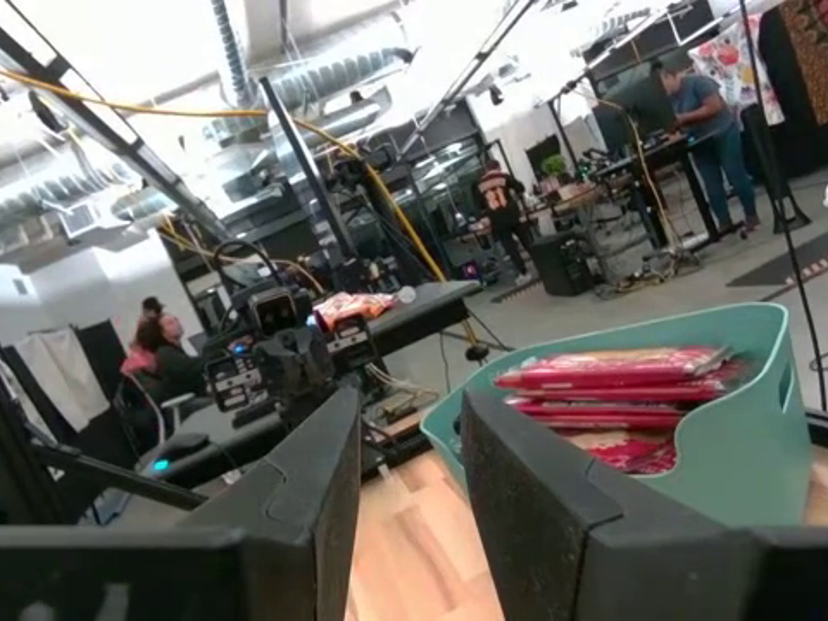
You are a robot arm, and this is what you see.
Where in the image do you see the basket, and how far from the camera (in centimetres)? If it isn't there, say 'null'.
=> <739, 433>, 32 cm
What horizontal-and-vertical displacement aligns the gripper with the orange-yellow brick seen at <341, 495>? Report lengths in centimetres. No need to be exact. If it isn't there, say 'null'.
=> null
